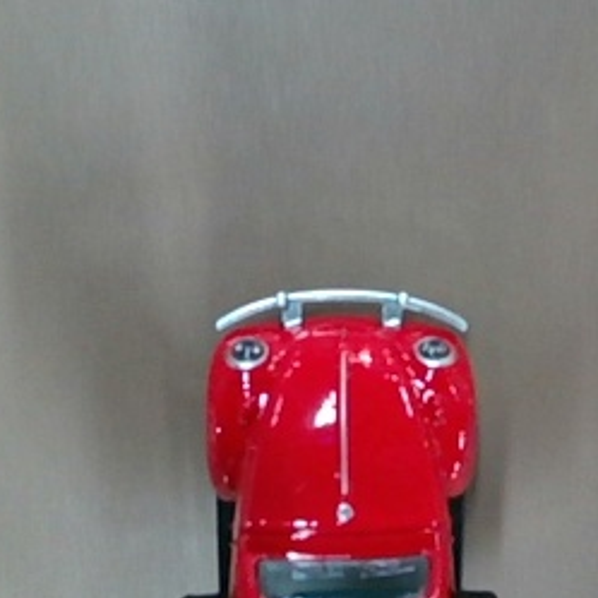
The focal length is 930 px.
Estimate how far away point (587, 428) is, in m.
0.175
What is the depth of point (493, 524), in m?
0.176
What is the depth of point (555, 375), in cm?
17.4
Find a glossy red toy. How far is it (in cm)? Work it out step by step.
Location: (337, 409)
Edge pixels: (229, 575), (455, 575)
Apparent span = 455 - 229 = 226 px
Physical span ~ 3.4 cm
Depth = focal length * physical span / apparent span = 930 * 3.4 / 226 = 14.0 cm
